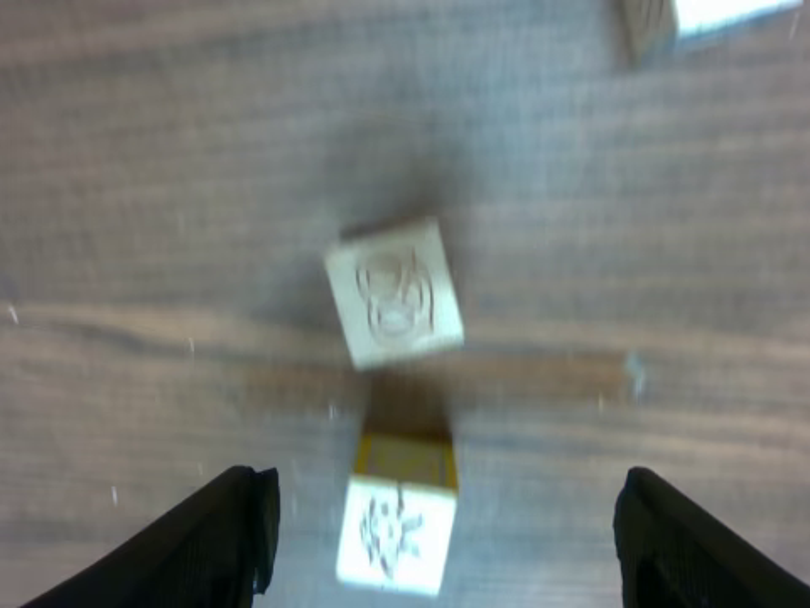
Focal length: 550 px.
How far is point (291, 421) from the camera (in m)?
0.17
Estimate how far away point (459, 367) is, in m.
0.17
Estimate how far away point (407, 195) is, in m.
0.16
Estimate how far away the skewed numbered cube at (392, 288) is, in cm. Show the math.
Actual size ≈ 3.1 cm
Endpoints: (378, 235), (411, 357)
Apparent size = √((411 - 378)² + (357 - 235)²) = 126 px
Depth = focal length × actual size / apparent size = 550 × 3.1 / 126 = 13.5 cm
